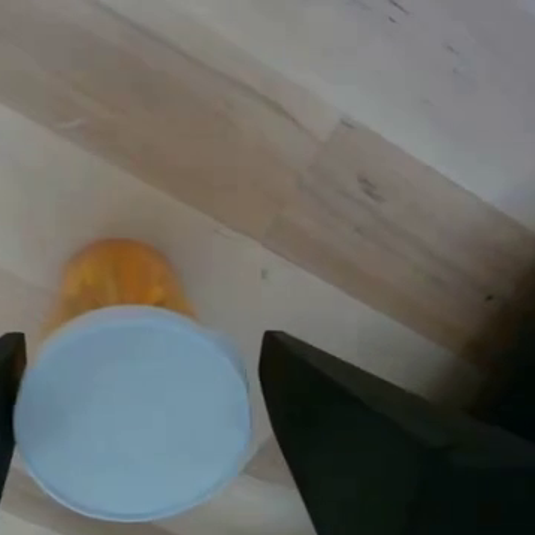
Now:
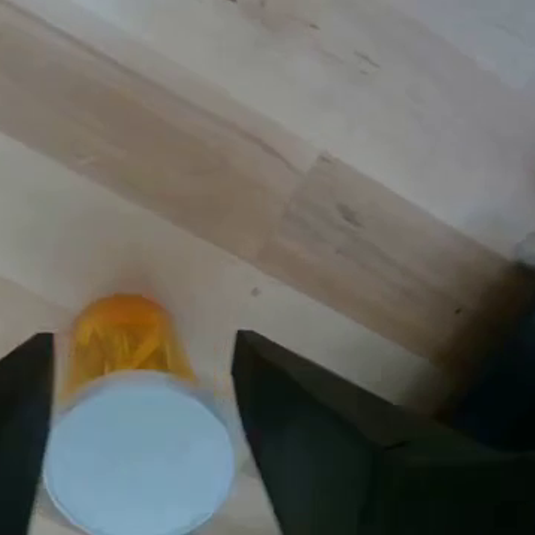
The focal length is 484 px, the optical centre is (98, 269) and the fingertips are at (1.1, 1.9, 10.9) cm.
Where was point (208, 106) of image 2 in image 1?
[214, 62]
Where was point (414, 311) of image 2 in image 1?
[440, 298]
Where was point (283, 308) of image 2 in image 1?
[296, 293]
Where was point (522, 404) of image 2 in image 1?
out of view
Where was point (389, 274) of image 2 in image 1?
[412, 256]
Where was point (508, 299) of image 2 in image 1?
out of view
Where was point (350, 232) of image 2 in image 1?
[371, 208]
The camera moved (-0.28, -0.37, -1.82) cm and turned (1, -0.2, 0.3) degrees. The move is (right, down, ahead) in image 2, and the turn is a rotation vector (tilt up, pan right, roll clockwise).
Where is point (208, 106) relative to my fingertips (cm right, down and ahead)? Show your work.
Match in image 1: (214, 62)
Lens distortion: small
Without the rotation = (214, 62) rotated by (-1, 0.2, -0.3) degrees = (214, 71)
Parallax in y = 71 − 106 = -35 px
Pixels from centre = 71 − 269 = -198 px
Depth = (focal length × move down − pixels from centre × move ahead) / parallax = (484 × (-0.37) − (-198) × (-1.82)) / (-35) = (-179.08 − 360.36) / (-35) = -539.44 / (-35) = 15.4 cm
Right of the camera = (x − centre x) × depth / focal length = (208 − 98) × 15.4 / 484 = 3.5 cm
Down from the camera = (y − centre y) × depth / focal length = (106 − 269) × 15.4 / 484 = -5.2 cm
Offset = (right, down, depth) − fingertips = (3.5, -5.2, 15.4) − (1.1, 1.9, 10.9) = (2.4, -7.1, 4.5) cm
Between the fingers? no
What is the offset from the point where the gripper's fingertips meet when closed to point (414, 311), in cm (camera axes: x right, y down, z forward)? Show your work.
Match in image 1: (440, 298)
Lens distortion: small
Without the rotation = (440, 298) rotated by (-1, 0.2, -0.3) degrees = (443, 305)
Parallax in x = 443 − 414 = 29 px
Pixels from centre = 443 − 98 = 345 px
Depth = (focal length × move right − pixels from centre × move ahead) / parallax = (484 × (-0.28) − 345 × (-1.82)) / 29 = (-135.52 − (-627.9)) / 29 = 492.38 / 29 = 17.0 cm
Right of the camera = (x − centre x) × depth / focal length = (414 − 98) × 17.0 / 484 = 11.1 cm
Down from the camera = (y − centre y) × depth / focal length = (311 − 269) × 17.0 / 484 = 1.5 cm
Offset = (right, down, depth) − fingertips = (11.1, 1.5, 17.0) − (1.1, 1.9, 10.9) = (10.0, -0.4, 6.1) cm
Between the fingers? no
